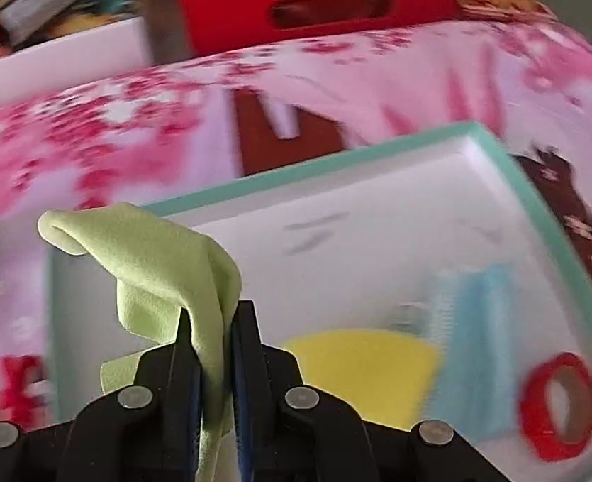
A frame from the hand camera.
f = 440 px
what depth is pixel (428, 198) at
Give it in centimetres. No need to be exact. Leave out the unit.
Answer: 28
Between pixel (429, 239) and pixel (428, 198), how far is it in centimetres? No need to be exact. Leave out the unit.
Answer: 3
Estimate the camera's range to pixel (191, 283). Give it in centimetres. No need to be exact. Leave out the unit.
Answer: 10
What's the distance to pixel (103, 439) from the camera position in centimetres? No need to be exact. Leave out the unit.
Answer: 6
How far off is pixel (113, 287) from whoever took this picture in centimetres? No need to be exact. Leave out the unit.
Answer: 25
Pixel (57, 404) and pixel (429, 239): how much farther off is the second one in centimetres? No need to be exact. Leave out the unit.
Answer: 8
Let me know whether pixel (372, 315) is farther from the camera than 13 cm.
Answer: Yes
